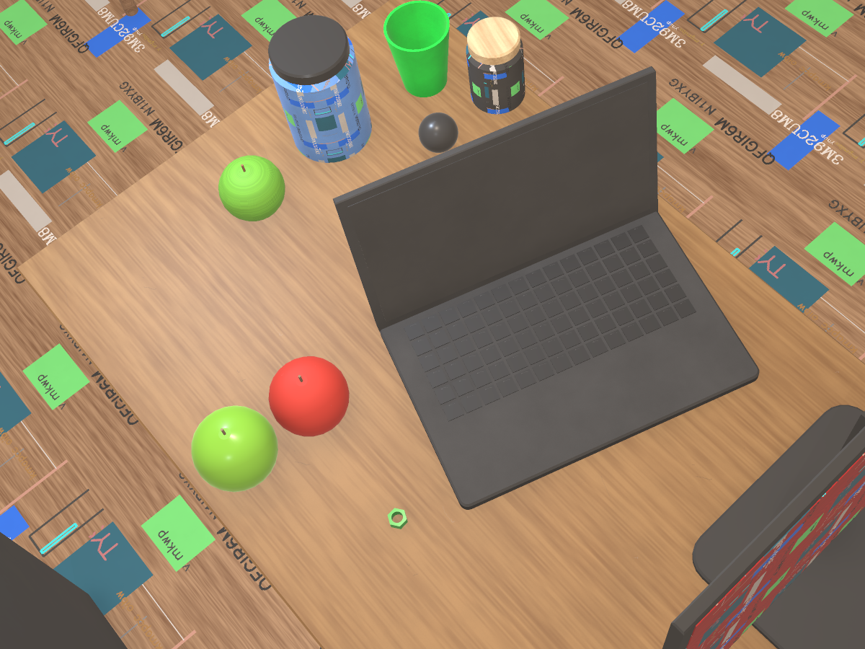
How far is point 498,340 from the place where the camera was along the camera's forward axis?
113.2 cm

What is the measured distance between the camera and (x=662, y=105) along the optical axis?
2208 mm

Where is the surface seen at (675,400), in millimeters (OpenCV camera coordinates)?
(227, 71, 1085)

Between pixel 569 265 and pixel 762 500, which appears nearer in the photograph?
pixel 762 500

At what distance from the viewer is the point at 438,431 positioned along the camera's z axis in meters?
1.095

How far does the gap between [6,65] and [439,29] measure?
148.8 centimetres

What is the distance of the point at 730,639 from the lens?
787 mm

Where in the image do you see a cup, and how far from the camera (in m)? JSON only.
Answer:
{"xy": [417, 34], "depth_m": 1.278}

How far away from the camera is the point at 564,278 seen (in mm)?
1156

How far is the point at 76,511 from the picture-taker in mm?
1947

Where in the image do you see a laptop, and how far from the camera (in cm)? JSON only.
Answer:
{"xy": [540, 292], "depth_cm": 115.2}

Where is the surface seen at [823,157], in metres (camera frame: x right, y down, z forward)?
(0.713, -0.304, 2.119)

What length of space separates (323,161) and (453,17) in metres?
1.202

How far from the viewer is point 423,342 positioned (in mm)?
1139

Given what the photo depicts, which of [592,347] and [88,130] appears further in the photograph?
[88,130]

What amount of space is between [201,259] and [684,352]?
0.507 m

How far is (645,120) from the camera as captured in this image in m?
1.075

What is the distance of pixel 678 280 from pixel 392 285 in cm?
28.3

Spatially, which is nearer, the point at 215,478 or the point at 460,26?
the point at 215,478
